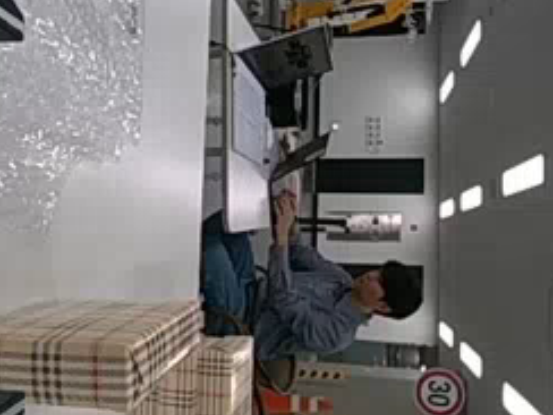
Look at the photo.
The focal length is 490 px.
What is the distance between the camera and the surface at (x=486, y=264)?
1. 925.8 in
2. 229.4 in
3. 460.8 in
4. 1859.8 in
2.
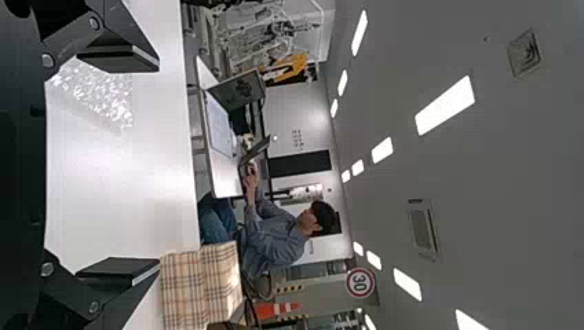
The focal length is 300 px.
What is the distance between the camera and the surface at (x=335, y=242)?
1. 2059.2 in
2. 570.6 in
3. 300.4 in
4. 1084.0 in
3.
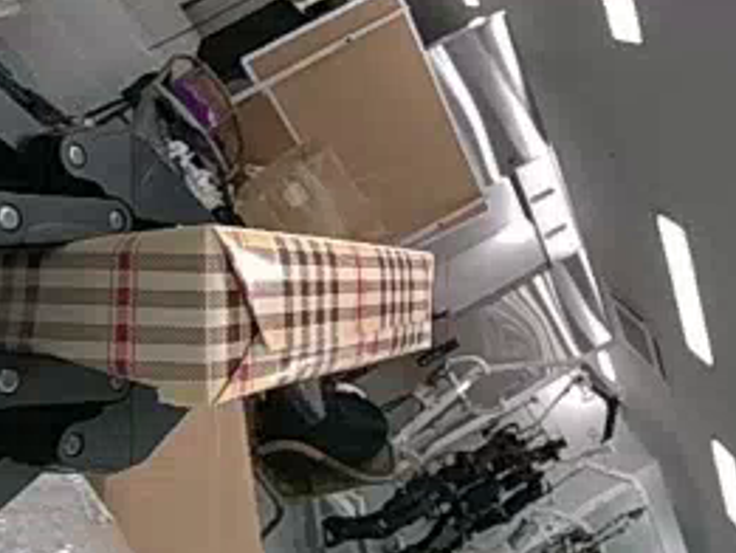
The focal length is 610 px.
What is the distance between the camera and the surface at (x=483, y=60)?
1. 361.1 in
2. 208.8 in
2.
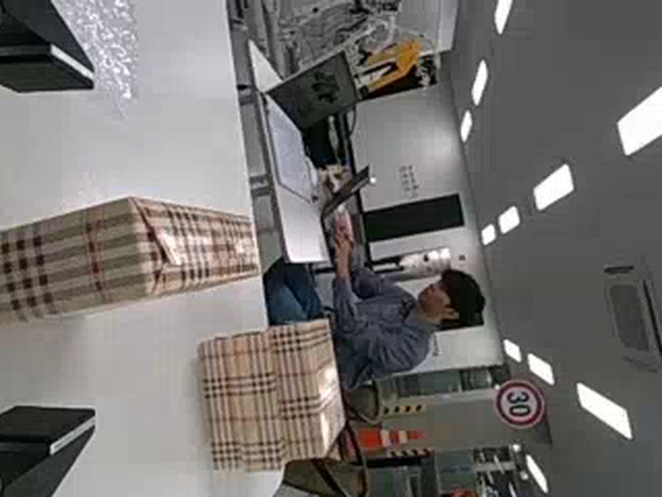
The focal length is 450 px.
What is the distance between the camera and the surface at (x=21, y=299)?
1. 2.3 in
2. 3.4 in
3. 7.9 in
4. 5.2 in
4.
